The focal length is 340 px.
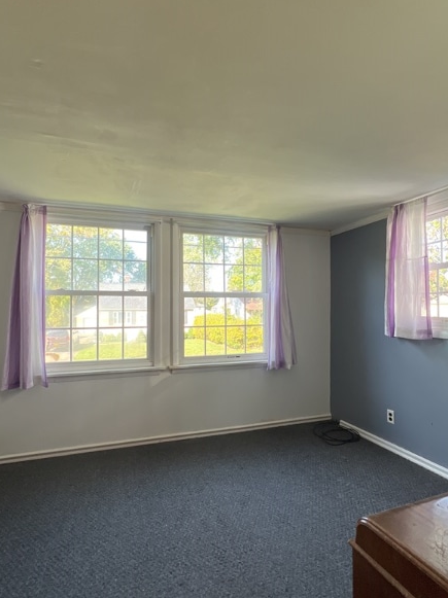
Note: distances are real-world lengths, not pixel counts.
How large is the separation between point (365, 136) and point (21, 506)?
3160 mm

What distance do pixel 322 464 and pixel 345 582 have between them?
125 centimetres

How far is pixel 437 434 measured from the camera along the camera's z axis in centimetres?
276

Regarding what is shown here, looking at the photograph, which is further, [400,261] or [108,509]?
[400,261]

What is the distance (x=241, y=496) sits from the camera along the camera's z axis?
2.40 metres

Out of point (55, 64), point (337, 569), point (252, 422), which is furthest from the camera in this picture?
point (252, 422)

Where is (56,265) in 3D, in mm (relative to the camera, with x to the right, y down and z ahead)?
(-1568, -315, 3126)

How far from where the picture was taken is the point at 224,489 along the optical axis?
2.49 meters

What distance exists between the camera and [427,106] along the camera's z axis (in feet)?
5.18

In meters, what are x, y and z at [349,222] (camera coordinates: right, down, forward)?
(1.37, -0.83, 3.73)

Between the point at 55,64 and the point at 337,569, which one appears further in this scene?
the point at 337,569

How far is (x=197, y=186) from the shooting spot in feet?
8.57

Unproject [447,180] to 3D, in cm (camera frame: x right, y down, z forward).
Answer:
(166, -88, 256)

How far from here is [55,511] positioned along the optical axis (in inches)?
87.0

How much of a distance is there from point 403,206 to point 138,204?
2347 mm

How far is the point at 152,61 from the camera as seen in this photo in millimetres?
1253

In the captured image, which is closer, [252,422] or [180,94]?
[180,94]

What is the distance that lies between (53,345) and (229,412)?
1878mm

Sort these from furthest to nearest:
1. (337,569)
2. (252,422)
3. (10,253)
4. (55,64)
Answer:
(252,422)
(10,253)
(337,569)
(55,64)

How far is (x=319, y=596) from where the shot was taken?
5.10ft

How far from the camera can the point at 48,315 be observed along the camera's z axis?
3.09 metres

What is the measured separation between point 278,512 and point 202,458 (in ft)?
3.13

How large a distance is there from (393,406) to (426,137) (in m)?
2.32
